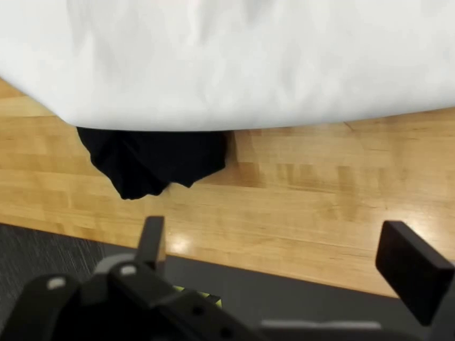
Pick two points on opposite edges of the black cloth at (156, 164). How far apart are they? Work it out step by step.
Real size: about 13.6 cm
Edges: (91, 163), (224, 167)
Size in the image = sqrt((224 - 91)^2 + (167 - 163)^2) = 133 px
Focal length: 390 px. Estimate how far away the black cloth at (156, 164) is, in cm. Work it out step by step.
Depth = focal length * real size / size in the image = 390 * 13.6 / 133 = 39.9 cm
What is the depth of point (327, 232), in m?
0.37
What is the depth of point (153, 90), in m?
0.32
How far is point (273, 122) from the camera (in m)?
0.30
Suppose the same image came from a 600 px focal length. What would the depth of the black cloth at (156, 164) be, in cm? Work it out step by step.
Depth = focal length * real size / size in the image = 600 * 13.6 / 133 = 61.4 cm
